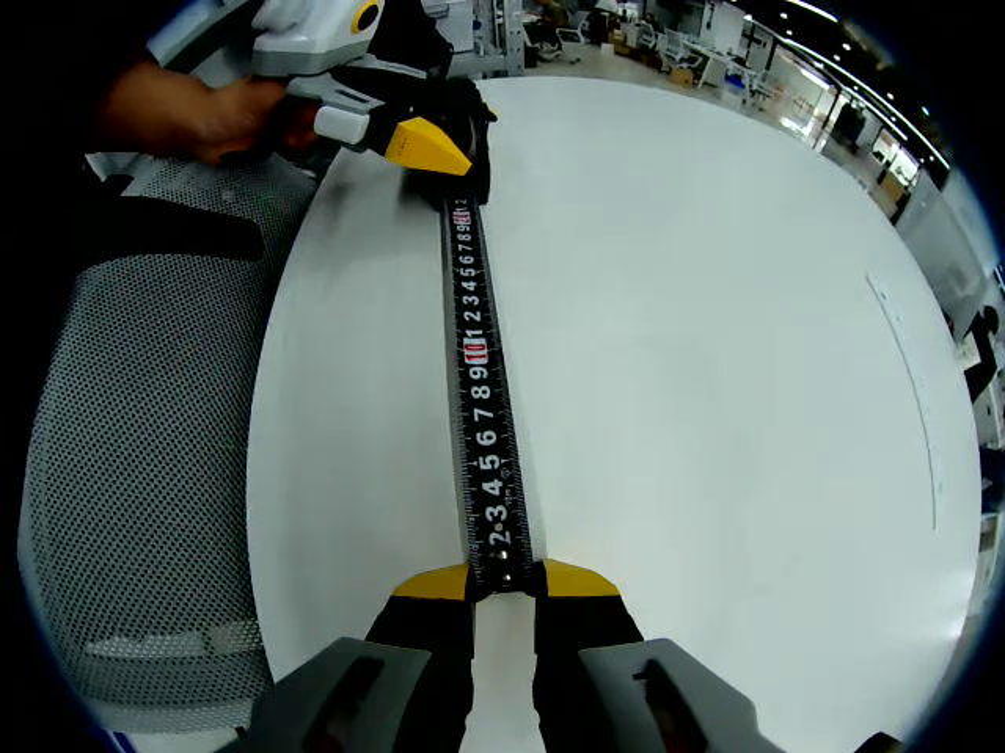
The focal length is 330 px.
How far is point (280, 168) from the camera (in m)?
0.208
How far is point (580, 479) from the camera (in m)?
0.140
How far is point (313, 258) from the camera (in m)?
0.196
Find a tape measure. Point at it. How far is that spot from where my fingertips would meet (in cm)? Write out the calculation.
Where the fingertips would meet: pixel (515, 551), depth ≈ 12.5 cm
Tape measure: pixel (500, 560), depth ≈ 10.8 cm
Forward = object depth - fingertip depth = 10.8 - 12.5 = -1.7 cm
Right of the fingertips ≈ -0.6 cm
Down from the fingertips ≈ -0.5 cm
Total distance = √(forward² + right² + down²) = √((-1.7)² + (-0.6)² + (-0.5)²) = 1.9 cm
